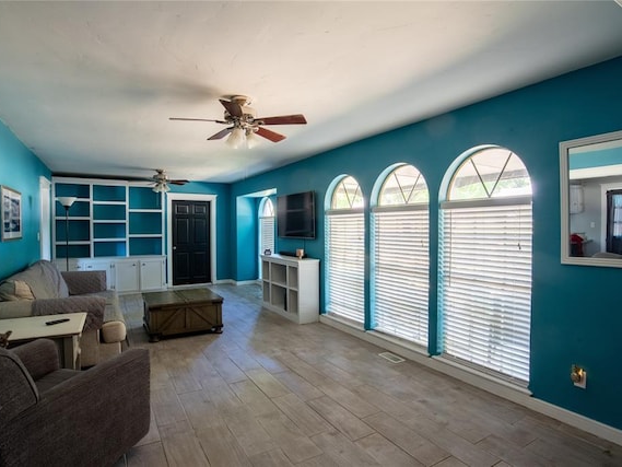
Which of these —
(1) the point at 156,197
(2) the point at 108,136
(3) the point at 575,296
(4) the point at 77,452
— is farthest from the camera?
(1) the point at 156,197

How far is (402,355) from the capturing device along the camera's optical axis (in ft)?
12.7

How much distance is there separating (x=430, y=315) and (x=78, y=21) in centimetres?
358

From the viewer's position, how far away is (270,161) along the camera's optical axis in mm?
5979

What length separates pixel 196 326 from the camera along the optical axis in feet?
15.5

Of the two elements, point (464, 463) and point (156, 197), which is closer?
point (464, 463)

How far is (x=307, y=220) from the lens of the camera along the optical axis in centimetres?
565

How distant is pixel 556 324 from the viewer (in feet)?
8.63

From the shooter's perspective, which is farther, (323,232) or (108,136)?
(323,232)

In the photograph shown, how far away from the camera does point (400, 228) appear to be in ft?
13.4

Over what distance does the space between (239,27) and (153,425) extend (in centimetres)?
268

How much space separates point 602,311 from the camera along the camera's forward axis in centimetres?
239

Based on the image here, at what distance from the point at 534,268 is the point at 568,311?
1.25ft

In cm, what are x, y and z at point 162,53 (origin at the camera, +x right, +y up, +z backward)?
(-93, 113, -224)

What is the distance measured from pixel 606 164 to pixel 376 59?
1711mm

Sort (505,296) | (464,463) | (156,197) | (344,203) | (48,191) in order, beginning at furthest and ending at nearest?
1. (156,197)
2. (48,191)
3. (344,203)
4. (505,296)
5. (464,463)

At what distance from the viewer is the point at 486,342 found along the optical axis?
10.4 feet

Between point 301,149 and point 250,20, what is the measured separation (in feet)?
10.4

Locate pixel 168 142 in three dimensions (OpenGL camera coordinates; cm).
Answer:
(-183, 117, -462)

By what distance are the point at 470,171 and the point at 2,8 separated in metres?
3.50

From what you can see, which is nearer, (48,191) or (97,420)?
(97,420)

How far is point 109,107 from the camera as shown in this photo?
129 inches

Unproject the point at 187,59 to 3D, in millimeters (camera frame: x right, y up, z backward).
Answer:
(-806, 1137, -2334)
